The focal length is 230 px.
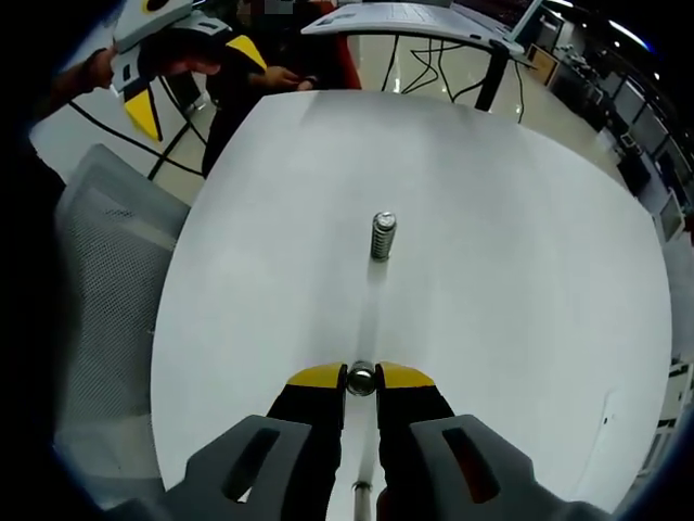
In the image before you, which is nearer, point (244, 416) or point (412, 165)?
point (244, 416)

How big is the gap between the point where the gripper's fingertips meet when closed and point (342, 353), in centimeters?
4.5

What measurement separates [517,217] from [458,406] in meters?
0.205

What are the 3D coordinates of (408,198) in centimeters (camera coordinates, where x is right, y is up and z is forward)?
(5.2, 6.6, 21.6)

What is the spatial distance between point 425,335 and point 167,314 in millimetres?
256

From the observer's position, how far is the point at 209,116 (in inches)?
62.48

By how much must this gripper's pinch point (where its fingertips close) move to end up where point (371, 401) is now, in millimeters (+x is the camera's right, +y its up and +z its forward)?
(8, -43, 29)

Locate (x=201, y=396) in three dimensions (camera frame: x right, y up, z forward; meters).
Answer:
(-0.144, -0.123, 0.151)

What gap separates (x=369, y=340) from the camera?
0.562ft

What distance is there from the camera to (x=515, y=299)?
0.178 m

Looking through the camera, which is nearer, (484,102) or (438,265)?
(438,265)

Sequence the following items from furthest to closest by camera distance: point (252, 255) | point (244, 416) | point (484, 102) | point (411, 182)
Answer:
point (484, 102), point (411, 182), point (252, 255), point (244, 416)

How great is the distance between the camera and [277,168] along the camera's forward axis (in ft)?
0.772

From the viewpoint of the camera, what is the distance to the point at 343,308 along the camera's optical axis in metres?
0.180

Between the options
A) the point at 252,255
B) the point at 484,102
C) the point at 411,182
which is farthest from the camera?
the point at 484,102

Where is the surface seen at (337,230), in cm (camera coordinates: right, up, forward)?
(-1.6, 3.1, 20.5)

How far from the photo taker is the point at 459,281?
18.5 centimetres

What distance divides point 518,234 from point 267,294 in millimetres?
258

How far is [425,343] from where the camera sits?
16.9 cm

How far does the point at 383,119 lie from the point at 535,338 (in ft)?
1.032

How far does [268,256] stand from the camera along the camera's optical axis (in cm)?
19.8

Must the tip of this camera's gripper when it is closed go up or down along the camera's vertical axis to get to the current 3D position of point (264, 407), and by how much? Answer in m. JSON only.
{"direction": "down", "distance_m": 0.055}

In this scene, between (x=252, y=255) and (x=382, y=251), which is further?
(x=252, y=255)

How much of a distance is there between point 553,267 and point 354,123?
0.303 meters

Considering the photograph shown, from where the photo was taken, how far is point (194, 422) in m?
0.141

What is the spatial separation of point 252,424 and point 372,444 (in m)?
0.135

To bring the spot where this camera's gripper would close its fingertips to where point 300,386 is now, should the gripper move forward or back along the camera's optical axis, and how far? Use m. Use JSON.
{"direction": "back", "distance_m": 0.041}
